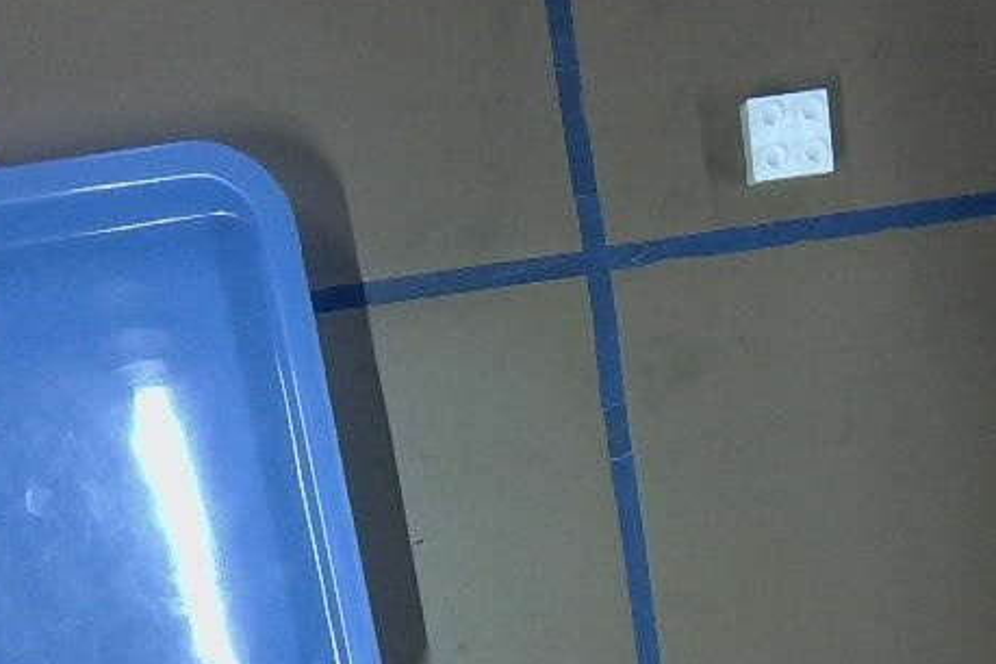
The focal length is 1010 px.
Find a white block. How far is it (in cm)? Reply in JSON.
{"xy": [786, 131], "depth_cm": 39.3}
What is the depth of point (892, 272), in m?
0.424
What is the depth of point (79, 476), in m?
0.435
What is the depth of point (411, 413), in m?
0.432
